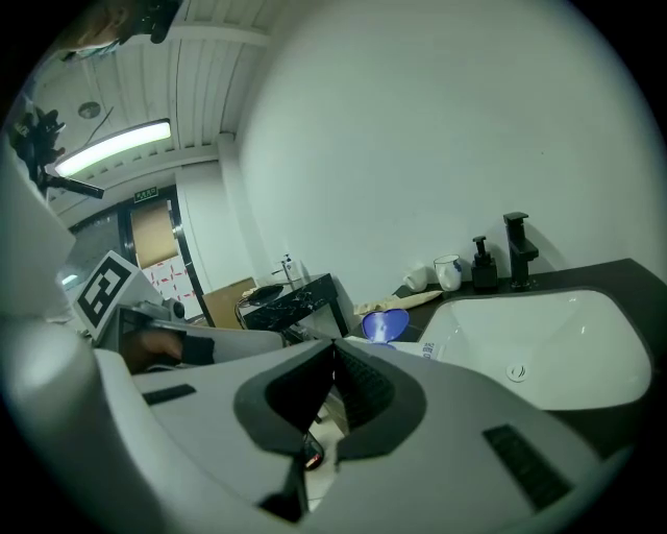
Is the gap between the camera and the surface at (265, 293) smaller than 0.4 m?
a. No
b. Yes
a. No
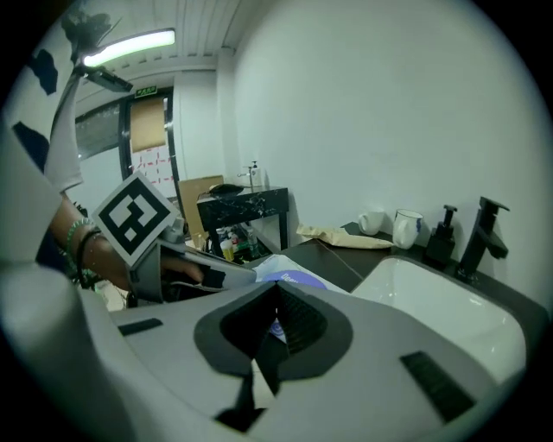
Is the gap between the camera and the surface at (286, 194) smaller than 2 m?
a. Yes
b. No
a. Yes
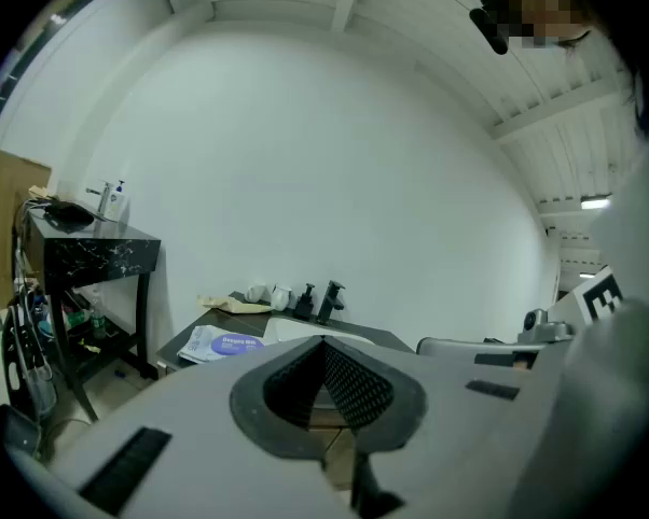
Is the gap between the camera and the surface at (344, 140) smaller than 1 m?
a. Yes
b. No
a. Yes
